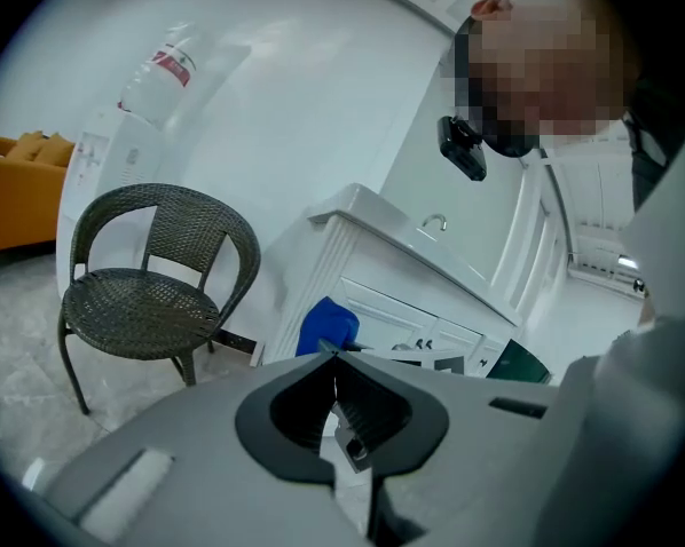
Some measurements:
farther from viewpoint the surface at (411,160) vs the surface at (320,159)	the surface at (411,160)
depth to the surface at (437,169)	97.7 centimetres
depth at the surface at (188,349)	26.6 centimetres
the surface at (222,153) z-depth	56.3 centimetres
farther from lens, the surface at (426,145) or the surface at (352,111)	the surface at (426,145)
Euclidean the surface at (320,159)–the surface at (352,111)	31.6 centimetres
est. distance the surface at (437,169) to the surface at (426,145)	17.6 centimetres
